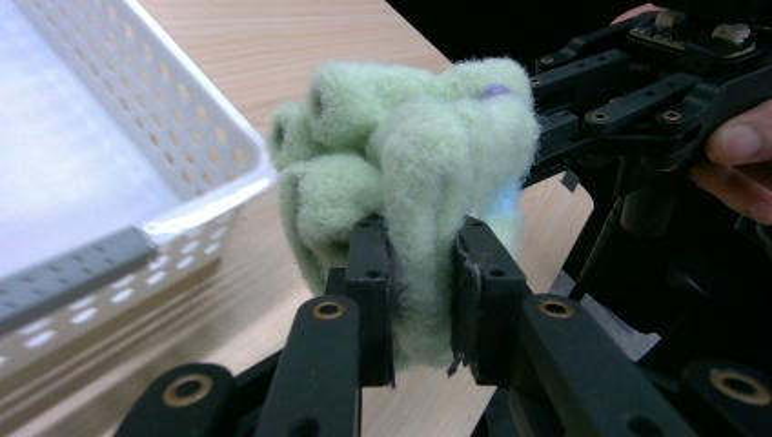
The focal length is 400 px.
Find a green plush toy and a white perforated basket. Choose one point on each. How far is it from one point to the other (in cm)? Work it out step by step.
Green plush toy: pixel (406, 142), depth ≈ 8.6 cm
White perforated basket: pixel (132, 150), depth ≈ 23.6 cm
Gap across the image ≈ 15.9 cm
Depth gap = 23.6 - 8.6 = 15.0 cm
Distance = √(gap across the image² + depth gap²) = √(15.9² + 15.0²) = 21.9 cm
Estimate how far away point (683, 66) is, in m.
0.164
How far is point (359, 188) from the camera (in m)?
0.099
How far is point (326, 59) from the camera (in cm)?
40.7
